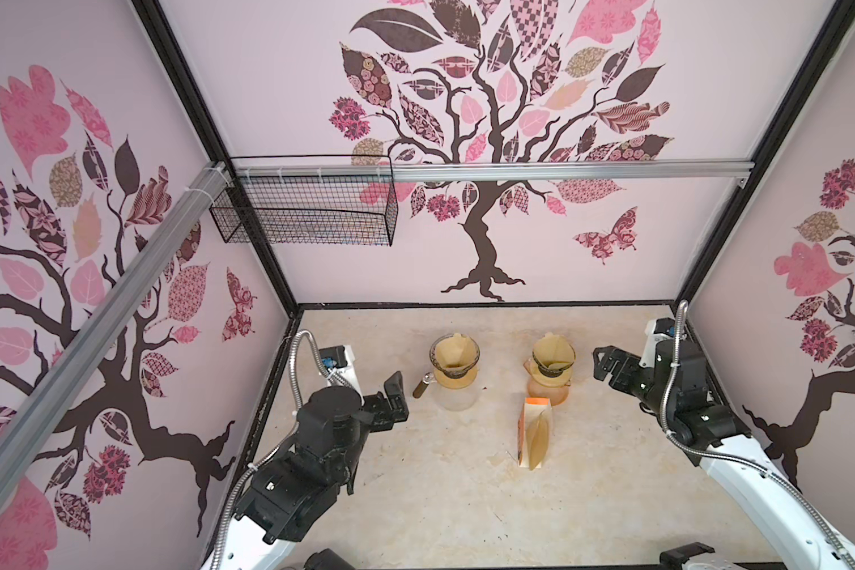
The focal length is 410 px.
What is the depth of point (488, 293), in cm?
125.0
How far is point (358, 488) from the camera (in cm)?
88.8
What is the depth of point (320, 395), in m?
0.492
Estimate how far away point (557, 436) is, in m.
0.971
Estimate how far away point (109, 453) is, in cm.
63.8
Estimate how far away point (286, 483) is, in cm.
46.0
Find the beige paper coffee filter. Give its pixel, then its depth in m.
(458, 349), 0.929 m
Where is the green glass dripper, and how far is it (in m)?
(557, 368), 0.952 m
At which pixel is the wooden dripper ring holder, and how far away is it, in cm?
(456, 383), 91.6 cm
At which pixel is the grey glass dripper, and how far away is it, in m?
(455, 371), 0.876 m
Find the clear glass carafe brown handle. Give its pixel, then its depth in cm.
(452, 399), 102.5 cm
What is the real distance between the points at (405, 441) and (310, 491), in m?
0.503
